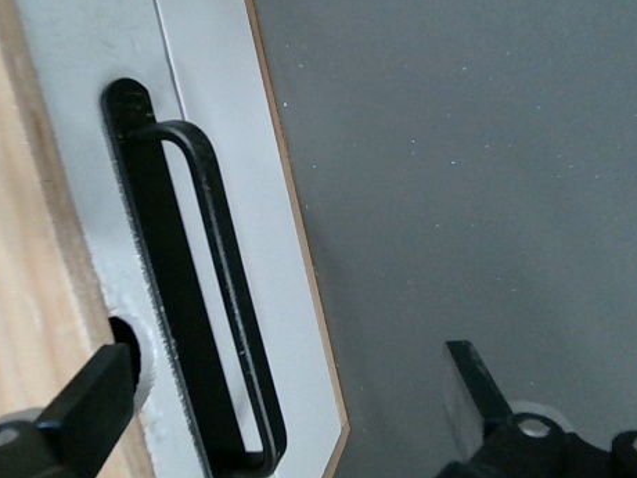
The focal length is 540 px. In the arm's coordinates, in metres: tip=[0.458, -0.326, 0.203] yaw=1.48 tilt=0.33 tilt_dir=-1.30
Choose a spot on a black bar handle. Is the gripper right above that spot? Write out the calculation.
Black bar handle: at (258, 466)
Where the gripper would land: (403, 205)
Error right in the image ≈ -0.041 m
Error up in the image ≈ -0.089 m
Image right, in the arm's axes = (cos(yaw), sin(yaw)) = (cos(1.48), sin(1.48)) = (0.091, 0.996)
Image up, in the arm's axes = (-sin(yaw), cos(yaw)) = (-0.996, 0.091)
Move = error right × image right + error up × image up = -0.041 × (0.091, 0.996) + (-0.089) × (-0.996, 0.091) = (0.085, -0.049) m
Goal = tip + move = (0.458, -0.326) + (0.085, -0.049) = (0.543, -0.375) m
Distance to move = √(0.085² + (-0.049)²) = 0.098 m
Lined up (within 0.02 m)? 0.098 ≥ 0.02, so no
